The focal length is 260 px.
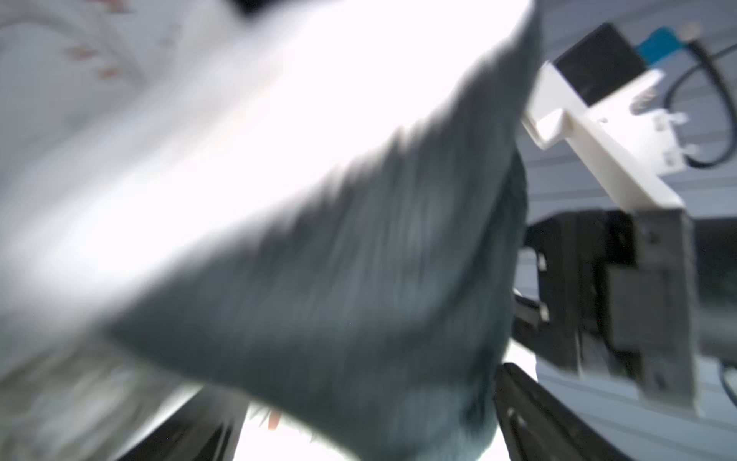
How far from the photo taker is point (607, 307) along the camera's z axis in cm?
9.6

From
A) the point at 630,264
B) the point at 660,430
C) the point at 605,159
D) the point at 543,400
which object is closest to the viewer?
the point at 543,400

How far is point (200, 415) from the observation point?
0.235ft

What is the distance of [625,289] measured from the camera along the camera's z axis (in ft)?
0.306

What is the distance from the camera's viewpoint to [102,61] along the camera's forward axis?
0.080m

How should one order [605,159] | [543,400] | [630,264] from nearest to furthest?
1. [543,400]
2. [630,264]
3. [605,159]

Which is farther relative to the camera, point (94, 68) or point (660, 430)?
point (660, 430)

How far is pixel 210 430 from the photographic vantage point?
0.075m

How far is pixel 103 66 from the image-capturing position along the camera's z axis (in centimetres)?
8.0

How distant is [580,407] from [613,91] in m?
0.591

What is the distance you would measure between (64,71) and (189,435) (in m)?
0.100

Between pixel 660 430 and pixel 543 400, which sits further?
pixel 660 430

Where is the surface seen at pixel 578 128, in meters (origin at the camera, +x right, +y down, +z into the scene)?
(0.108, -0.048, 0.132)

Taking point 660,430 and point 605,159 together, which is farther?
point 660,430

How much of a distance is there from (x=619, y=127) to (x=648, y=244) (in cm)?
6.9

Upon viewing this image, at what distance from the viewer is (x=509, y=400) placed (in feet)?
0.279

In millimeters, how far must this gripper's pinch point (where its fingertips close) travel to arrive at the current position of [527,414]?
51

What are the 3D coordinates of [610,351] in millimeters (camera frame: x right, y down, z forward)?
(94, 44, 100)

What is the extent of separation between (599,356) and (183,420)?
144mm

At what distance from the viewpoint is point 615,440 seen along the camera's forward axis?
459 mm

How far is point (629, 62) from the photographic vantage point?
120mm

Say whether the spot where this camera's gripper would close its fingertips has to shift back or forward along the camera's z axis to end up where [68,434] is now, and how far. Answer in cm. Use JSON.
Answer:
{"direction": "back", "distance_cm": 2.5}

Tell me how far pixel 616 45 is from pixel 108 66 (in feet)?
0.665

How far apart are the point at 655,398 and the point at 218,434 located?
150mm

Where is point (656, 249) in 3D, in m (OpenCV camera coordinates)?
(0.101, 0.006, 0.090)

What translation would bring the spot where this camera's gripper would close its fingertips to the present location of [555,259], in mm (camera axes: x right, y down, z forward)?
(79, -39, 14)

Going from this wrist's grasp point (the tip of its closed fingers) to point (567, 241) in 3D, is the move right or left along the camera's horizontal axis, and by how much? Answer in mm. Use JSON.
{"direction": "right", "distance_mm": 82}
